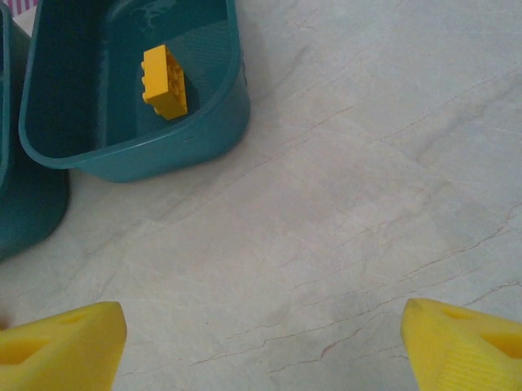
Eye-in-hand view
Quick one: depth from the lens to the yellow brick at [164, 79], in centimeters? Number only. 24
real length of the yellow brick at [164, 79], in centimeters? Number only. 6
